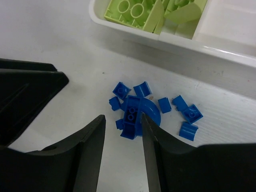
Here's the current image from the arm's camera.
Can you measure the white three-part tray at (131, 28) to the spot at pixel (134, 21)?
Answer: roughly 0.019 meters
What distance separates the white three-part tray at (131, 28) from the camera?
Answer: roughly 0.129 meters
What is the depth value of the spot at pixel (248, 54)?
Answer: roughly 0.150 meters
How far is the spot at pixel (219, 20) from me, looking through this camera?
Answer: roughly 0.157 meters
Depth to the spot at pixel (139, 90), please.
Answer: roughly 0.183 meters
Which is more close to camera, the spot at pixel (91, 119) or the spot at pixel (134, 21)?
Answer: the spot at pixel (134, 21)
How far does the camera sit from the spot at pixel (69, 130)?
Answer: roughly 0.224 meters
